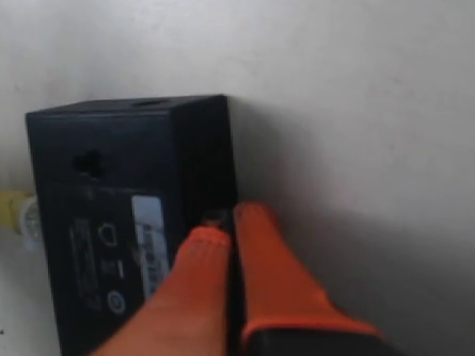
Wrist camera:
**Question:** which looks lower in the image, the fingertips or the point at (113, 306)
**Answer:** the point at (113, 306)

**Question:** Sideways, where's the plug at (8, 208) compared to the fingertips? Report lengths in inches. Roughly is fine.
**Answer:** left 3in

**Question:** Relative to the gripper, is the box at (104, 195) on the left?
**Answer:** yes

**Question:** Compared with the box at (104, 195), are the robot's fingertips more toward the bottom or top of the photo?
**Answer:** bottom

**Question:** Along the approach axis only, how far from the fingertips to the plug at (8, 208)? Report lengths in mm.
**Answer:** approximately 47mm

